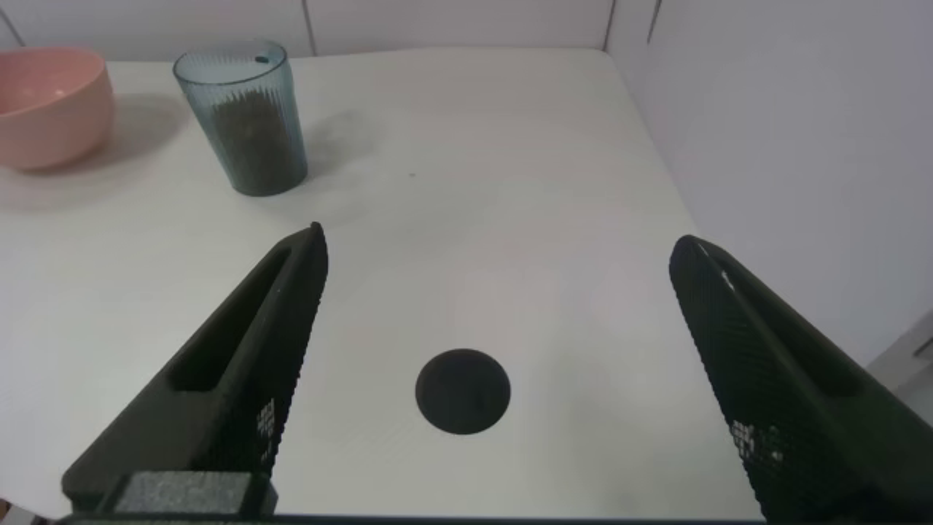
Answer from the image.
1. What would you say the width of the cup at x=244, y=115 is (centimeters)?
7.4 cm.
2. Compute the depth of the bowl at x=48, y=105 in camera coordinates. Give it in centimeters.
39.1 cm.
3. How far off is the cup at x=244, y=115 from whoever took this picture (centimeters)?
36.1 cm.
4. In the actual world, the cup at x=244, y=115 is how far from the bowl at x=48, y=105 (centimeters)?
18.1 cm.
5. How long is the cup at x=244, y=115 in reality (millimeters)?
129 mm.
